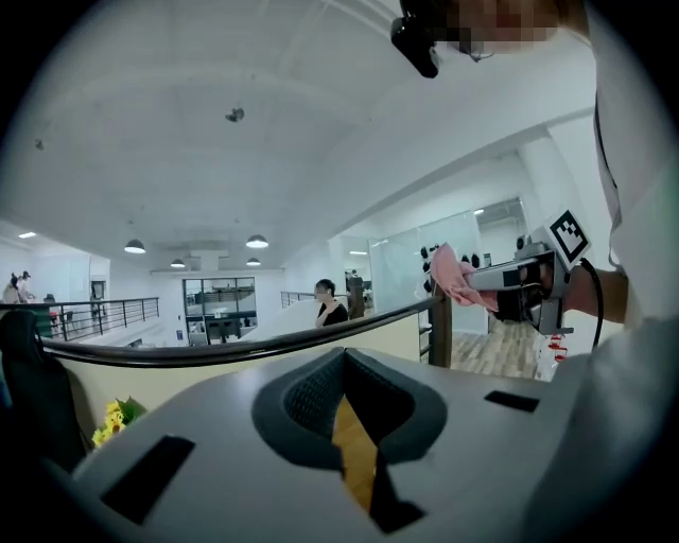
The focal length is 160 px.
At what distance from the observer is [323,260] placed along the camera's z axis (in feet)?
12.495

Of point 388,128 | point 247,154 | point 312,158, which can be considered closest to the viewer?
point 388,128

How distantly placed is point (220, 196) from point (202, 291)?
407.5 cm

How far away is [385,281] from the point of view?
14.070 feet

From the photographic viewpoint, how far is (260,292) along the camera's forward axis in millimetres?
5628

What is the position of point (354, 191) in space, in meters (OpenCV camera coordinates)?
(0.193, -1.154, 2.207)

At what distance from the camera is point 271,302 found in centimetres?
576.5

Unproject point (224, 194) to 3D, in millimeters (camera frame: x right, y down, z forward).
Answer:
(-2732, -1761, 3045)

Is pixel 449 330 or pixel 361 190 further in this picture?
pixel 361 190

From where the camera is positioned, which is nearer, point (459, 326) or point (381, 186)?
point (381, 186)

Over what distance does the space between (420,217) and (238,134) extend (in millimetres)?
3819

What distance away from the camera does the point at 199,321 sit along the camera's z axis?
190.63 inches

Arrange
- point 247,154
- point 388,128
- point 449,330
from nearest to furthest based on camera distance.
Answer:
1. point 449,330
2. point 388,128
3. point 247,154

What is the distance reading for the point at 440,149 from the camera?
112.0 cm

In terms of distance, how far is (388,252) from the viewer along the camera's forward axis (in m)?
4.184

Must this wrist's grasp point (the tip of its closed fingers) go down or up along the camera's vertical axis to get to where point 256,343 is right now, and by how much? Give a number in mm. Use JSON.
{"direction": "down", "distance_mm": 211}

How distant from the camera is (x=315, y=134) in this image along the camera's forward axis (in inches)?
83.23

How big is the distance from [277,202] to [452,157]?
12.718 feet

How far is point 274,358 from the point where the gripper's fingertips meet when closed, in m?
0.507

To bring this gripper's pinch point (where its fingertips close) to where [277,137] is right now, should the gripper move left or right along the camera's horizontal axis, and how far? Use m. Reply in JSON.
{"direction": "left", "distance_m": 1.036}

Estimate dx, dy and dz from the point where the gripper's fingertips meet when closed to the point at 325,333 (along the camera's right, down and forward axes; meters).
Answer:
(-0.078, 0.216, 0.538)

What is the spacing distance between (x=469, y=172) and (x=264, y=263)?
656.6 centimetres

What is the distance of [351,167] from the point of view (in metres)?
2.211

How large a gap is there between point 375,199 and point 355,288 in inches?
53.47

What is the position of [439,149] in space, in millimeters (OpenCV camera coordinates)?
(902, -1116, 1130)

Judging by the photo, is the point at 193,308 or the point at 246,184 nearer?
the point at 246,184

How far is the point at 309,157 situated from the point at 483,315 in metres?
4.409
